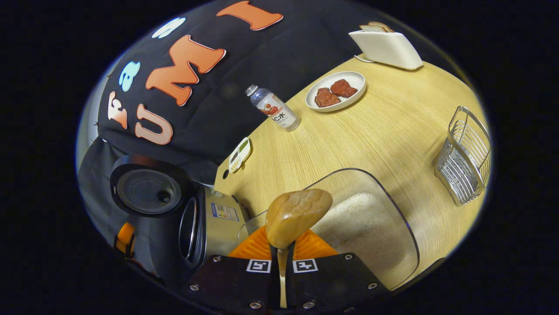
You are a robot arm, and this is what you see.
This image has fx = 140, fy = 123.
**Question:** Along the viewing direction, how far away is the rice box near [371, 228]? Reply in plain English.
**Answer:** Roughly 14.9 centimetres from the viewpoint.

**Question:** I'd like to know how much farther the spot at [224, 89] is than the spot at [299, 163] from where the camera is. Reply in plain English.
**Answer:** The spot at [224, 89] is 17.5 centimetres farther back.

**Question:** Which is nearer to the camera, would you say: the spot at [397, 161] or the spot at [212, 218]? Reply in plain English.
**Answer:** It's the spot at [397, 161].

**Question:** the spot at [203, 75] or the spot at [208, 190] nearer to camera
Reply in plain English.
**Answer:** The closer one is the spot at [208, 190].

